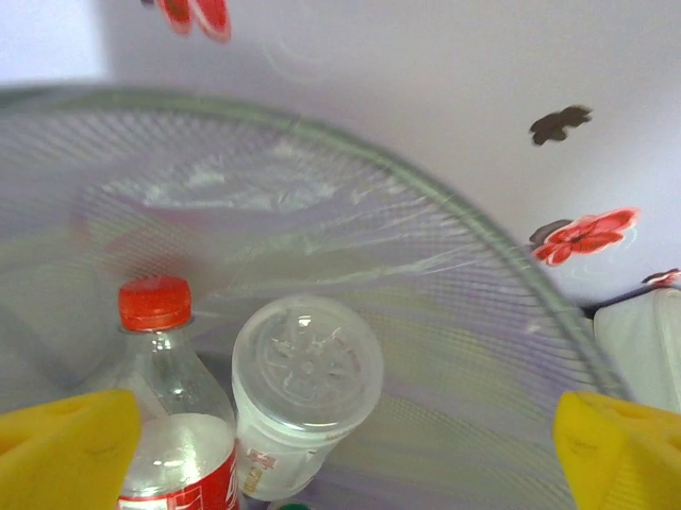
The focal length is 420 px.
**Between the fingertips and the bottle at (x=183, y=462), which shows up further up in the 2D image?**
the fingertips

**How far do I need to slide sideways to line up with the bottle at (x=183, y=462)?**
2.7 in to the left

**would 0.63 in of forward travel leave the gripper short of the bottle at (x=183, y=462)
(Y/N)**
Y

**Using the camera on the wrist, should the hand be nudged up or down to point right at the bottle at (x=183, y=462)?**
down

